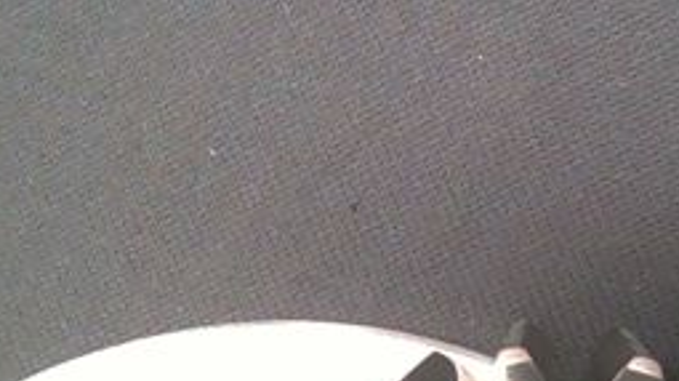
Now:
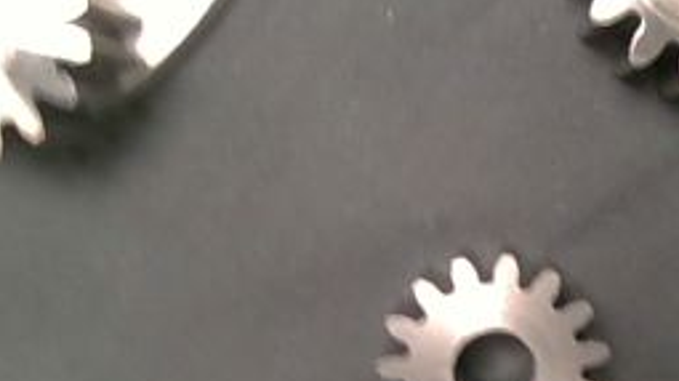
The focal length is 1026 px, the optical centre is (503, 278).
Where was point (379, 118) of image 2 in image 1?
out of view
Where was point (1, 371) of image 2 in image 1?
out of view
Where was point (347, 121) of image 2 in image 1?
out of view
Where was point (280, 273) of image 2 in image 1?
out of view
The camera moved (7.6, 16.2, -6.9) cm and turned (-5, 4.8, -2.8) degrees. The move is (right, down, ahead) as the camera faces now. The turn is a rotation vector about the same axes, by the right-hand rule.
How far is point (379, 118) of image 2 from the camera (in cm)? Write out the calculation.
Same point in image 1: out of view, so can't triangulate
Depth by eye: about 19.7 cm
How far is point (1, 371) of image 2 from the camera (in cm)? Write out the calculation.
Same point in image 1: out of view, so can't triangulate
Depth by eye: about 20.4 cm
